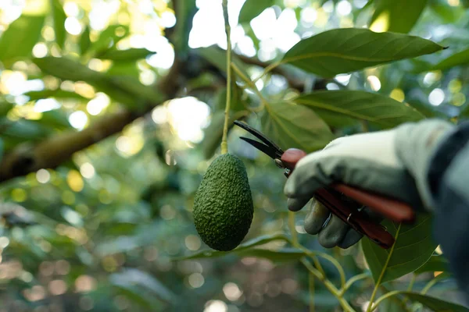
The distance from the camera to the work glove is 54.2 centimeters.
The picture puts the green avocado fruit at a depth of 70.1 centimeters.
Looking through the camera, the surface at (284, 136) is about 90.2 centimeters away.
Measured point to point, the green avocado fruit @ (223, 203) and the work glove @ (366, 172) are 20.3 centimeters apart.
Seen from the camera, the surface at (373, 177) lies at a depth of 53.9 centimeters.
Measured from the camera, the surface at (220, 190) is 71.1 centimeters away.
